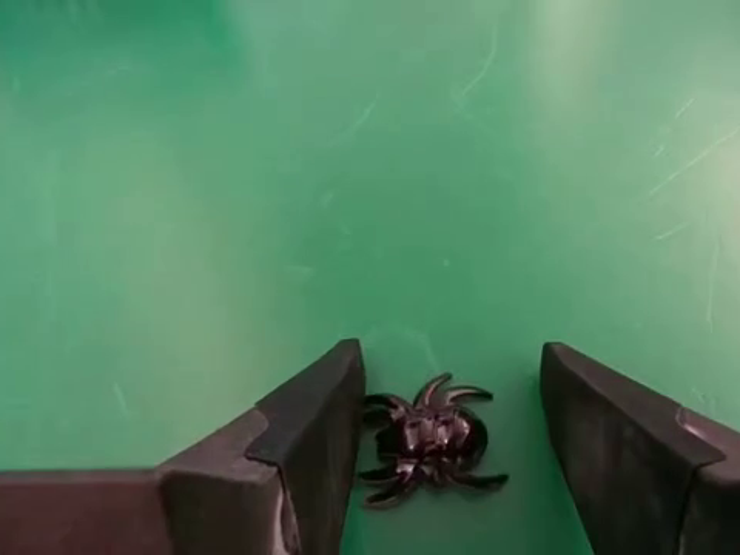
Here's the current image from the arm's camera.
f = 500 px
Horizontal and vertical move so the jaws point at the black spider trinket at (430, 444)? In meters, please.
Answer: left by 0.005 m / down by 0.010 m
